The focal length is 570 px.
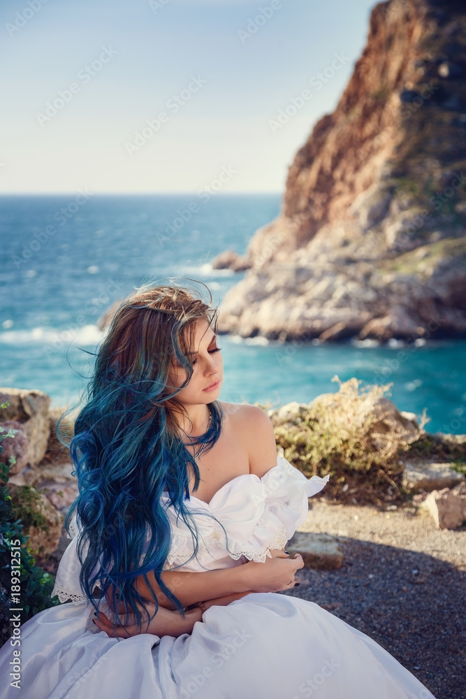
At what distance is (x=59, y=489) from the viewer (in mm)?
4352

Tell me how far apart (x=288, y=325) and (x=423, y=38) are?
24.9 meters

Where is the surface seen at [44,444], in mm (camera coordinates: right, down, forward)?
(-1648, 833, 5012)

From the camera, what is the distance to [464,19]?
38.8m

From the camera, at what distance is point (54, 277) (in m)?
53.6

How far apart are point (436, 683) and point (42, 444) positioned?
11.7 ft

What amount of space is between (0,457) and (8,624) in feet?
6.21

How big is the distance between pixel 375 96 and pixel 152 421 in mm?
43360

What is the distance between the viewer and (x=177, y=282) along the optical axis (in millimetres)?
2096

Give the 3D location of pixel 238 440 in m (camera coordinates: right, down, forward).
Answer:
(0.02, 0.33, 2.10)

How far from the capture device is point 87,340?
111 feet

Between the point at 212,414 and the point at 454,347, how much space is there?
87.3 ft

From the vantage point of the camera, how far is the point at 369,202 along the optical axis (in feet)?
108

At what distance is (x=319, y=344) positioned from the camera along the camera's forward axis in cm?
2786

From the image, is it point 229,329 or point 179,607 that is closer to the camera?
point 179,607

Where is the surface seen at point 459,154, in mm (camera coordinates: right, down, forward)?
(13259, -11397, 33594)

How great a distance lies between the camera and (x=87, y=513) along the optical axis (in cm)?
193

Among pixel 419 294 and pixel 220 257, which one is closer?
pixel 419 294

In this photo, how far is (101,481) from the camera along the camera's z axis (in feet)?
6.13

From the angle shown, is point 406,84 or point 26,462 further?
point 406,84

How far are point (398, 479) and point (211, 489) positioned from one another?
315 centimetres

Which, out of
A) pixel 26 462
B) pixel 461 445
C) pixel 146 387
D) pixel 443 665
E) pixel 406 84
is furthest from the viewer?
pixel 406 84

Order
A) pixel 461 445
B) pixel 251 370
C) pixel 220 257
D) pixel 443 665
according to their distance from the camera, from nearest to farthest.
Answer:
1. pixel 443 665
2. pixel 461 445
3. pixel 251 370
4. pixel 220 257
